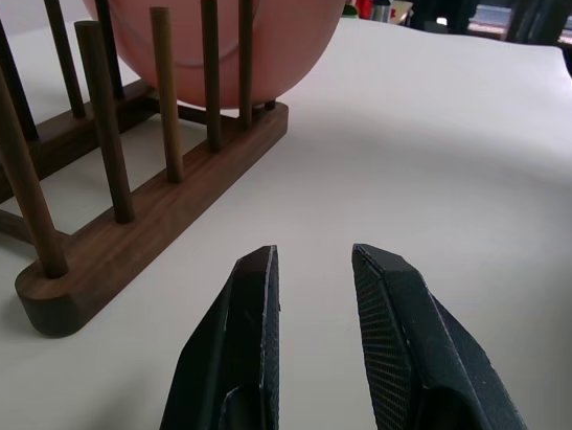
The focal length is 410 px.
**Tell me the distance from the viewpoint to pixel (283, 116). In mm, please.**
292

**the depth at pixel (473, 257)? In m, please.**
0.206

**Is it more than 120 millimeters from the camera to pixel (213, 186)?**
yep

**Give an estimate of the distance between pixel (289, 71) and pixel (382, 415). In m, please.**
0.218

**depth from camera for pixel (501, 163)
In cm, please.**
29.1

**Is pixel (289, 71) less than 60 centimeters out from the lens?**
yep

